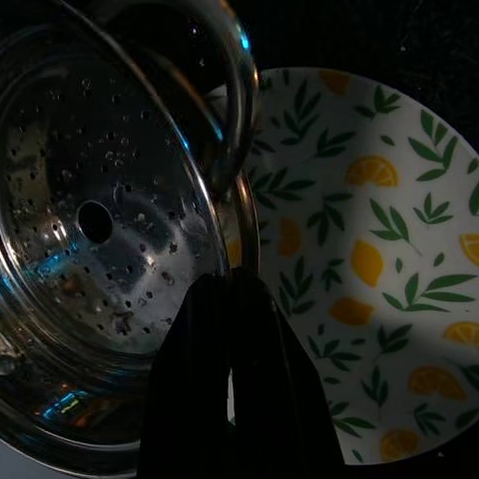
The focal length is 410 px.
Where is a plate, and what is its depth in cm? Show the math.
Position in the image: (388, 269)
Edges: (360, 77), (417, 454)
Size in pixels = √((417 − 360)² + (454 − 77)²) = 381 px
Physical size ≈ 15.1 cm
Depth = focal length × physical size ÷ size in pixels = 410 × 15.1 ÷ 381 = 16.2 cm
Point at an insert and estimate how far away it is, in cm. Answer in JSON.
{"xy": [60, 229], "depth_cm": 20.0}
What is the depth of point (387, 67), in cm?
15.4
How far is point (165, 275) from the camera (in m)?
0.167
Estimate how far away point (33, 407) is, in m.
0.186
